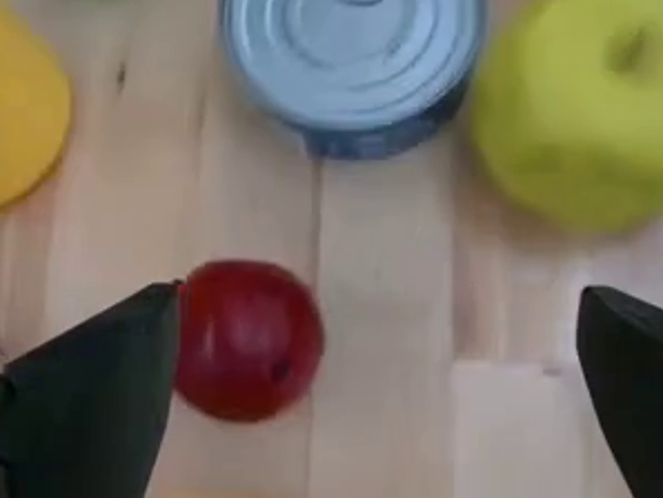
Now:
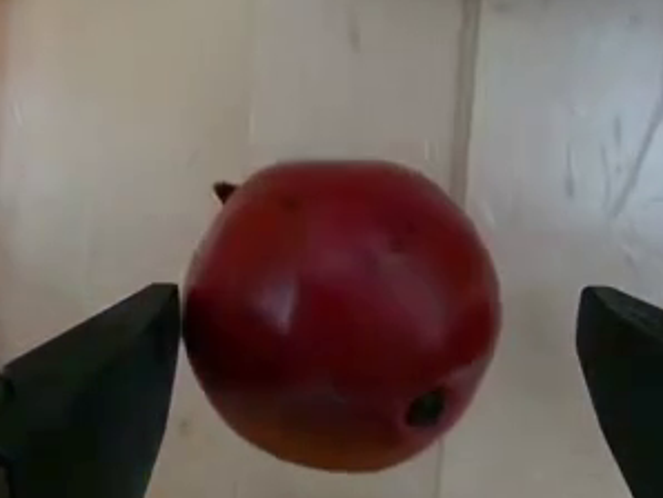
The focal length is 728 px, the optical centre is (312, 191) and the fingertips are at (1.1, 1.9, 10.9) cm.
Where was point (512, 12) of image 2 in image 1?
[339, 188]
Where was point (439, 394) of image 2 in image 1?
[287, 363]
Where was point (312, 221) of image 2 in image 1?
[225, 287]
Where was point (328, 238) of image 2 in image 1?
[232, 296]
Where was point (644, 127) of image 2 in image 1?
[411, 244]
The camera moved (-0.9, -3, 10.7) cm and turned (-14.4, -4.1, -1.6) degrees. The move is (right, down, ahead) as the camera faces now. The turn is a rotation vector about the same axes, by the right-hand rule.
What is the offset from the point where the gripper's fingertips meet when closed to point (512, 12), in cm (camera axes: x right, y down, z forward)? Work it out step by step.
In image 1: (339, 188)
Lens distortion: small
With the camera's turn undone = (339, 188) rotated by (14.4, 4.1, 1.6) degrees = (396, 2)
Parallax in x = 396 − 512 = -116 px
Pixels from centre = 396 − 312 = 84 px
Depth = (focal length × move right − pixels from centre × move ahead) / parallax = (728 × (-0.9) − 84 × 10.7) / (-116) = (-655.2 − 898.8) / (-116) = -1554 / (-116) = 13.4 cm
Right of the camera = (x − centre x) × depth / focal length = (512 − 312) × 13.4 / 728 = 3.7 cm
Down from the camera = (y − centre y) × depth / focal length = (12 − 191) × 13.4 / 728 = -3.3 cm
Offset = (right, down, depth) − fingertips = (3.7, -3.3, 13.4) − (1.1, 1.9, 10.9) = (2.6, -5.2, 2.5) cm
Between the fingers? no
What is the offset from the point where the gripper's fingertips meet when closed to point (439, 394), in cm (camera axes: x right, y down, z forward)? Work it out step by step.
In image 1: (287, 363)
Lens distortion: small
With the camera's turn undone = (287, 363) rotated by (14.4, 4.1, 1.6) degrees = (337, 177)
Parallax in y = 177 − 394 = -217 px
Pixels from centre = 177 − 191 = -14 px
Depth = (focal length × move down − pixels from centre × move ahead) / parallax = (728 × (-3) − (-14) × 10.7) / (-217) = (-2184 − (-149.8)) / (-217) = -2034.2 / (-217) = 9.4 cm
Right of the camera = (x − centre x) × depth / focal length = (439 − 312) × 9.4 / 728 = 1.6 cm
Down from the camera = (y − centre y) × depth / focal length = (394 − 191) × 9.4 / 728 = 2.6 cm
Offset = (right, down, depth) − fingertips = (1.6, 2.6, 9.4) − (1.1, 1.9, 10.9) = (0.5, 0.7, -1.5) cm
Between the fingers? yes
